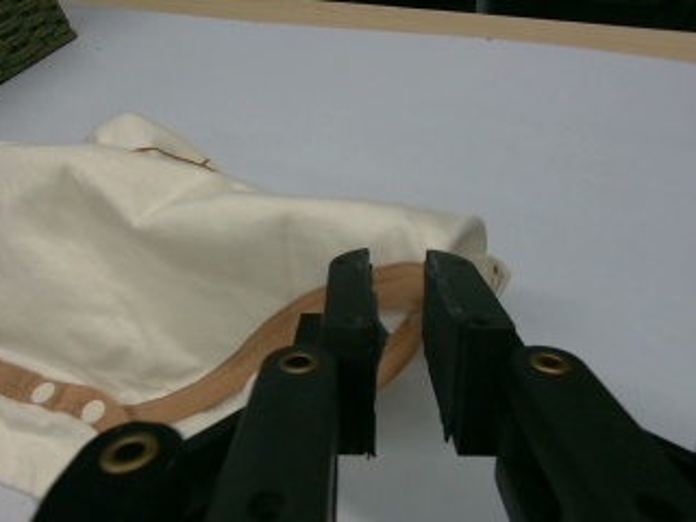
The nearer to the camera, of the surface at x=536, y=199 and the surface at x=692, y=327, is the surface at x=692, y=327.
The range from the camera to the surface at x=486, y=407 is 7.5 centimeters.
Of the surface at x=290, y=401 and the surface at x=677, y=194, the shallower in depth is the surface at x=290, y=401.
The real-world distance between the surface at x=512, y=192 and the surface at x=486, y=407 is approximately 18.4 centimeters.
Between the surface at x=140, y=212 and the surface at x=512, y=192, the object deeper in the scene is the surface at x=512, y=192.
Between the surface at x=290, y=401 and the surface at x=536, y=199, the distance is 20.6 centimeters.
